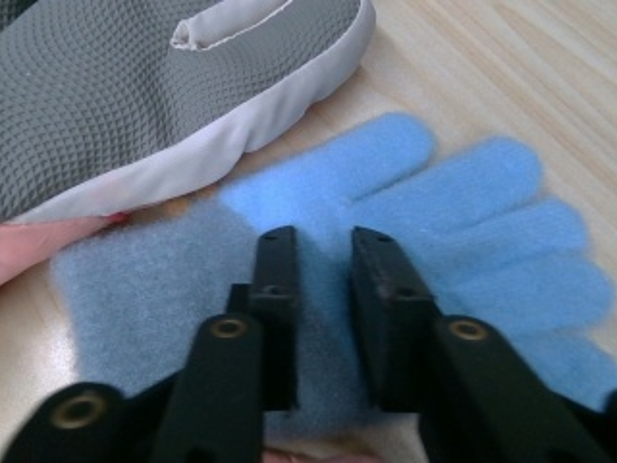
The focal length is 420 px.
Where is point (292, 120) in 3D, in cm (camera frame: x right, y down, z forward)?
(-0.5, -3.0, 11.3)

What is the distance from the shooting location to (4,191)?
84mm

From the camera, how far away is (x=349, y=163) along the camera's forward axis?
4.74 inches

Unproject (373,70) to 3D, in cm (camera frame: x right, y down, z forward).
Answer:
(2.0, -5.0, 13.1)

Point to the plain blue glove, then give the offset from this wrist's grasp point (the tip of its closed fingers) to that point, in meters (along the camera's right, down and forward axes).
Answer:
[469, 222], offset (0.043, -0.009, 0.006)

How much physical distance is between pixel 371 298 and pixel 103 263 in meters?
0.058

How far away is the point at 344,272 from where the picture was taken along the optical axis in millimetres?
94

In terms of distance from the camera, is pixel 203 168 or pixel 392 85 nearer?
pixel 203 168

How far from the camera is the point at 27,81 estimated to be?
0.286 ft

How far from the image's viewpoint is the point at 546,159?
125 mm

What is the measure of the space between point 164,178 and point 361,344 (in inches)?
2.37

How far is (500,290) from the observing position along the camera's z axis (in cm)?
11.4

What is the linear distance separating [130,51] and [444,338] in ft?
0.303

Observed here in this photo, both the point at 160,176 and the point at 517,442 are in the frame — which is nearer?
the point at 517,442

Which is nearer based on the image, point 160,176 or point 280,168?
point 160,176

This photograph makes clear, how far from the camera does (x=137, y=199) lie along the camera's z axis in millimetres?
101

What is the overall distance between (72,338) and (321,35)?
102mm

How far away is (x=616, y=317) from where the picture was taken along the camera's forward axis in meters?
0.115
